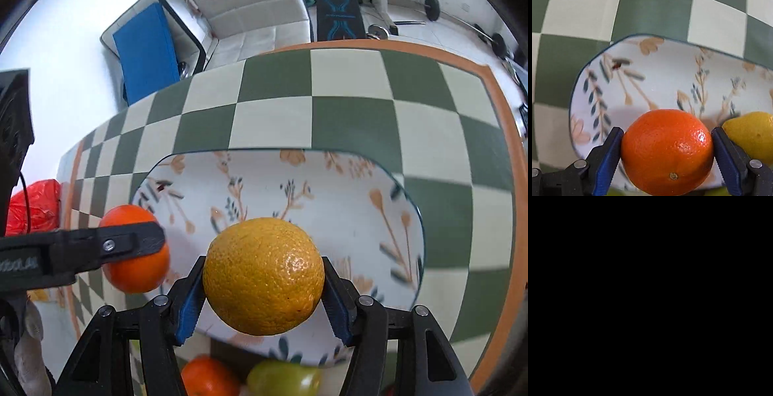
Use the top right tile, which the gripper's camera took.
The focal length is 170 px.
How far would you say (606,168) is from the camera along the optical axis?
0.081 meters

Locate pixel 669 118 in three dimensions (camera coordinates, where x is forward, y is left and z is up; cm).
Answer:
(9.6, -0.9, -1.1)

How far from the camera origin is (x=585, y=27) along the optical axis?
5.92 inches

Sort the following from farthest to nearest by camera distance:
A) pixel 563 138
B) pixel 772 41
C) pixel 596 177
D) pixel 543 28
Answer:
pixel 772 41, pixel 563 138, pixel 543 28, pixel 596 177

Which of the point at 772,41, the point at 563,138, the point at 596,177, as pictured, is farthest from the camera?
the point at 772,41

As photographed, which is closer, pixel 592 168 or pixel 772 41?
pixel 592 168

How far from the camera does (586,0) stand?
145 mm

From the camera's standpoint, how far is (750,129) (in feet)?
0.423

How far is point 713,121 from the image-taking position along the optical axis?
18.7 cm

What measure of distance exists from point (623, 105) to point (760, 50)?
187mm

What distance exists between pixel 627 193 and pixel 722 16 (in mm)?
244

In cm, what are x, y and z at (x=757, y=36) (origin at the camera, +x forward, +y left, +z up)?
(18.7, -13.9, 8.0)

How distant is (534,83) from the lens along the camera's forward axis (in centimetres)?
15.0

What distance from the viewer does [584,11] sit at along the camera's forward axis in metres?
0.147

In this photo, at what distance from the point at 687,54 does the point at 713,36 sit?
0.050 metres

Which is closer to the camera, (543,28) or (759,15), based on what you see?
(543,28)

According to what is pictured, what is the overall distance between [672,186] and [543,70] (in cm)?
15.7

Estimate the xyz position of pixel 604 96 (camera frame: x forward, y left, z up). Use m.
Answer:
(0.156, 0.045, 0.001)

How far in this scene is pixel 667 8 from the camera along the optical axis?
0.161 metres

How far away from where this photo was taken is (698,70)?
0.548ft

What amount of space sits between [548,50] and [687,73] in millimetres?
145

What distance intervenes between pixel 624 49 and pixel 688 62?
6.2 cm

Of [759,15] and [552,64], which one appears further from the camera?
[759,15]
